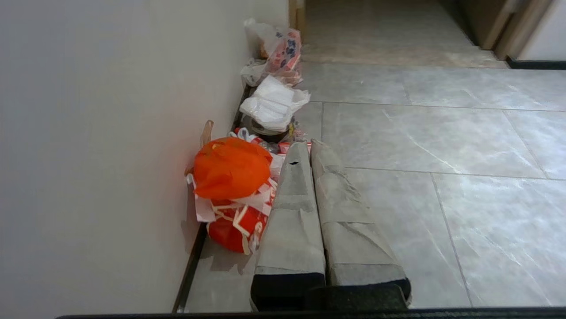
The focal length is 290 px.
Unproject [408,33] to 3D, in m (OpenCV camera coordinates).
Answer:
(0.800, -0.832, 1.829)

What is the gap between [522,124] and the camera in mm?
1217

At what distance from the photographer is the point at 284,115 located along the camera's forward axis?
109.7 cm

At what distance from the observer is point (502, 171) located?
104.8 centimetres

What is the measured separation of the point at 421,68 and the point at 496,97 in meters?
0.382

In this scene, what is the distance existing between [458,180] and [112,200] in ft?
3.476

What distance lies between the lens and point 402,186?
1.013 m

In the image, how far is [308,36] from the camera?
1.834 metres

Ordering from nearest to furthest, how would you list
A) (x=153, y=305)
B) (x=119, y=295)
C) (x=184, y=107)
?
(x=119, y=295)
(x=153, y=305)
(x=184, y=107)

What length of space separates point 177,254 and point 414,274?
650mm

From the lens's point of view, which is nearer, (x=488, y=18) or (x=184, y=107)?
(x=184, y=107)

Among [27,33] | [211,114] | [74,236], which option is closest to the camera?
[27,33]

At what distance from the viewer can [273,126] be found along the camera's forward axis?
1073 millimetres

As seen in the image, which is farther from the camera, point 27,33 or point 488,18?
point 488,18

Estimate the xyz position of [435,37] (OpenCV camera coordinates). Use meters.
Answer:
(0.941, -0.778, 1.769)

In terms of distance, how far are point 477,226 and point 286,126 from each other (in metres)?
0.714

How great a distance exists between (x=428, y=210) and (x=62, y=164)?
38.09 inches

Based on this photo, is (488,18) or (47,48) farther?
(488,18)

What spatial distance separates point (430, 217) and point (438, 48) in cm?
121.7

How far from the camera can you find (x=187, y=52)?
72.6 centimetres

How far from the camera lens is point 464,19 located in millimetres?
1945

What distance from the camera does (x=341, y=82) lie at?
1.467 m

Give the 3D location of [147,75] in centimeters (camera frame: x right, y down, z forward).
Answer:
(-26.0, -16.9, 55.1)
